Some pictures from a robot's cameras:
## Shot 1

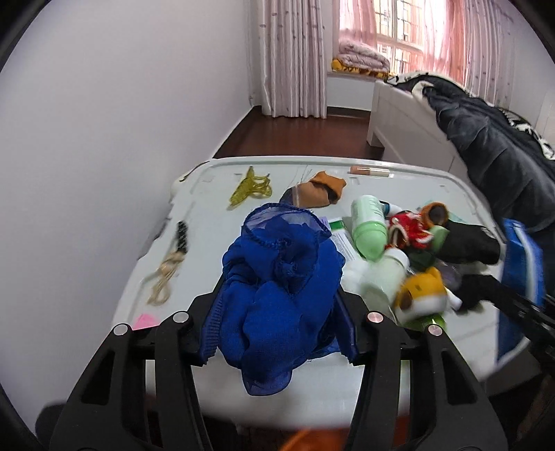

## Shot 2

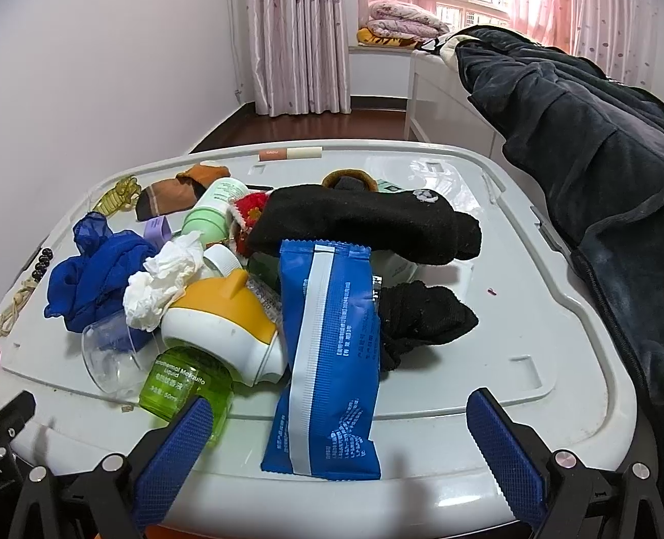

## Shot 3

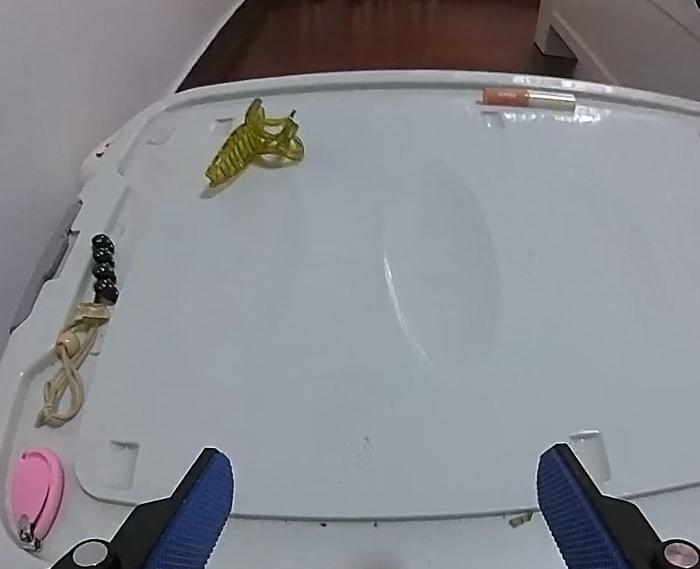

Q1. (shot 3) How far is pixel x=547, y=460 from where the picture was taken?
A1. 10.2 centimeters.

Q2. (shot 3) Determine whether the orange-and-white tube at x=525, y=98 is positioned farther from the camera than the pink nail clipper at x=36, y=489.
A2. Yes.

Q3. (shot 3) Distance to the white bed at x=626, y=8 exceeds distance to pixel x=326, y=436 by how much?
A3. 54.2 centimeters.

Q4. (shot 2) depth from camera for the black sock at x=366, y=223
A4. 16.4 centimeters.

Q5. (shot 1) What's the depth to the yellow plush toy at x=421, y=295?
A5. 15.4 centimeters.

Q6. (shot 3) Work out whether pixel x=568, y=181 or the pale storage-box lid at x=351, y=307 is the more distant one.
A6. Pixel x=568, y=181.

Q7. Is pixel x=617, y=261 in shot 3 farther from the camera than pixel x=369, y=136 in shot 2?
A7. No.

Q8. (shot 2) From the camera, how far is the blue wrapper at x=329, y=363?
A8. 12.6 centimeters.

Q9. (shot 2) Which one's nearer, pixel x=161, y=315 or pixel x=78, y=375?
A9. Pixel x=161, y=315.

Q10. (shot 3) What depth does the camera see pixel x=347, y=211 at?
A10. 32.1 centimeters.

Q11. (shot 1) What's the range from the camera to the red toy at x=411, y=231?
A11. 23.6 centimeters.

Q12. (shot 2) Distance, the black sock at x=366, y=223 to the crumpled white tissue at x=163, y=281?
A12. 10.9 centimeters.

